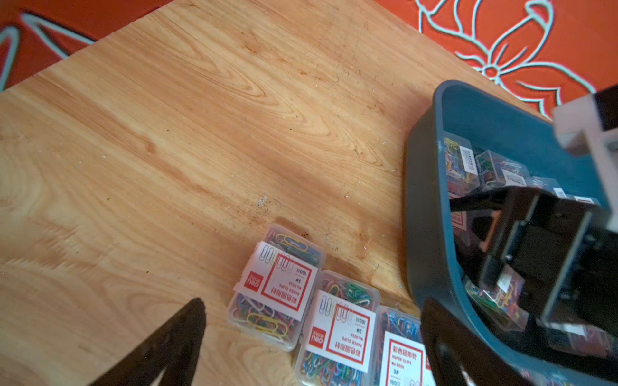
### distance camera pixel (509,368)
[cm] Number only.
6.1

### how much deeper in the frame is pixel (414,122) than pixel (134,125)
[cm] Number only.
11.4

### the depth at pixel (551,72)? [cm] Number only.
41.0

### Report the depth value at pixel (291,22). [cm] Number only.
31.7

### How far does pixel (235,57) lie from the point of view of this shot? [cm] Number only.
25.9

